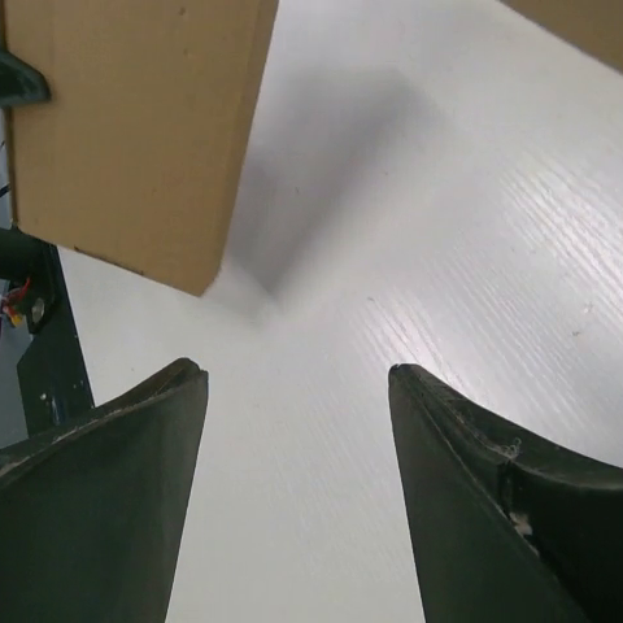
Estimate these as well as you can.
Tell me the sideways distance I'd have to cover to line up with the box near [127, 162]. -> Left by 10.1 centimeters.
Depth to the box near [127, 162], please. -> Approx. 29.7 centimeters.
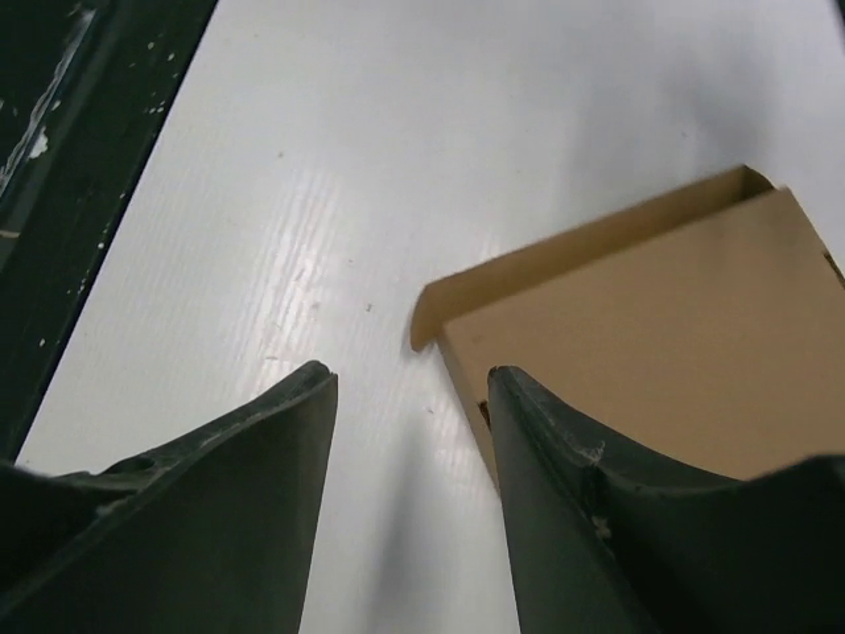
Tell me the sideways distance I'd have to cover to line up with the box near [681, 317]. -> Right by 12.9 centimeters.
Depth to the box, please. -> Approx. 24.9 centimeters.
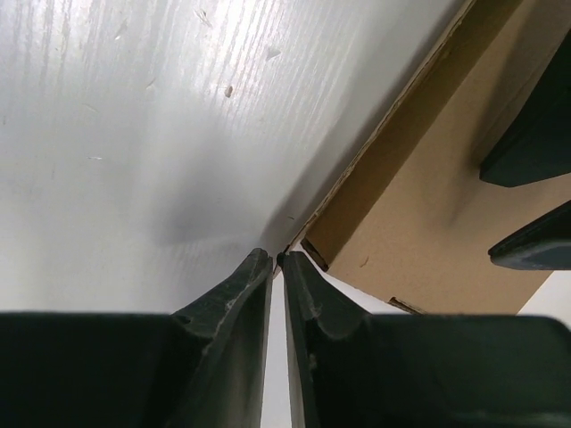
Tell me the sideways distance I'd have to cover to line up with the box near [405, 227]. -> Right by 5.4 centimeters.
Depth to the box, please. -> Approx. 14.9 centimeters.
